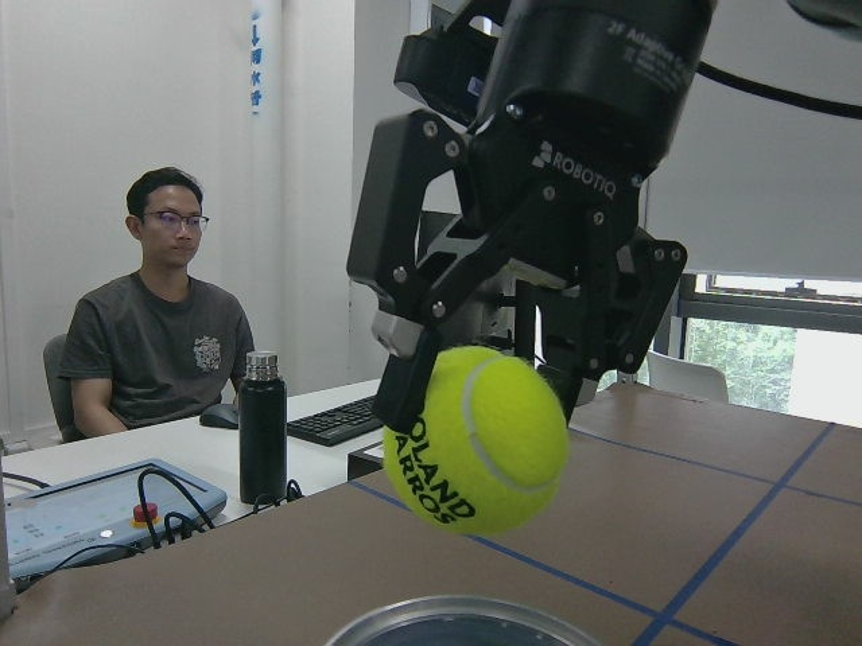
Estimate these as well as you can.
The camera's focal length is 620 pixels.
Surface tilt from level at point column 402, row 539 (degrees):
0
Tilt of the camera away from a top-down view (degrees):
82
